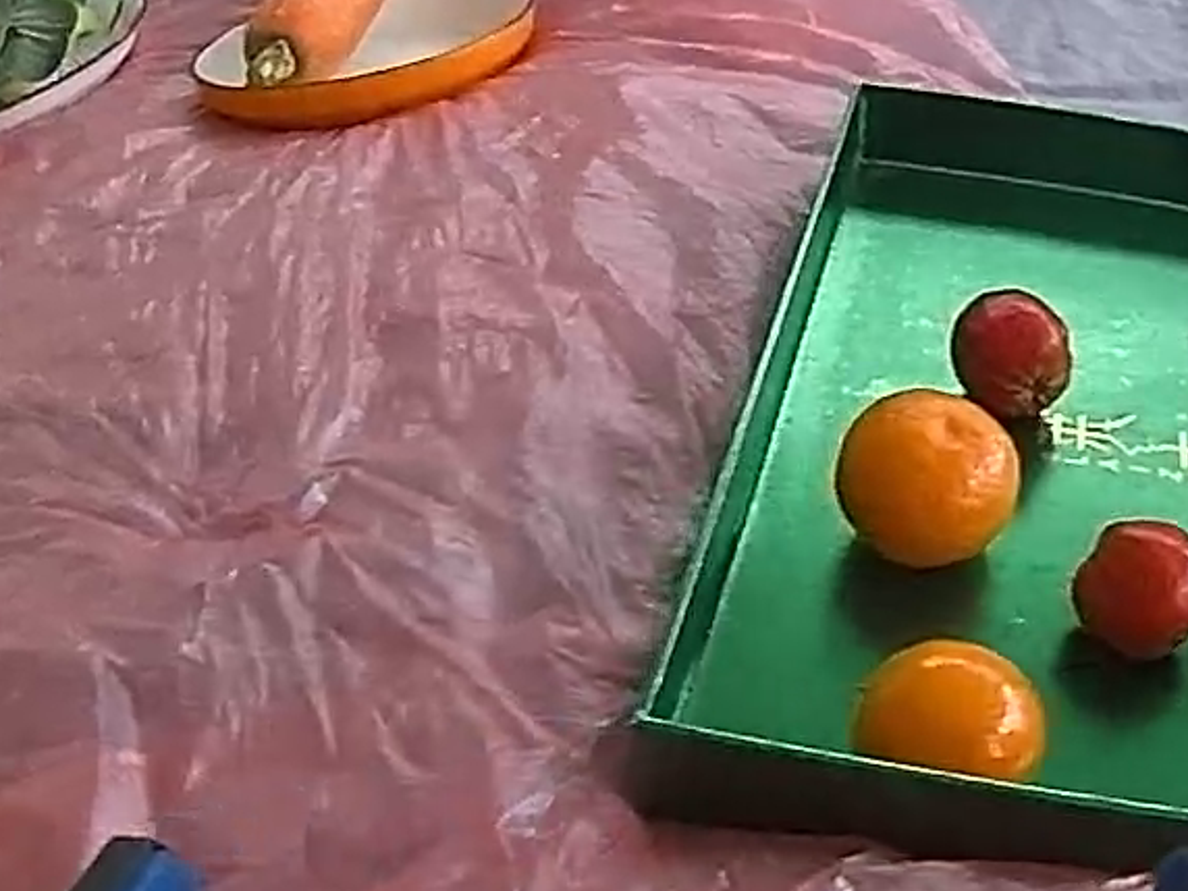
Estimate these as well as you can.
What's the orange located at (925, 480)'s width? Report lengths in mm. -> roughly 44 millimeters
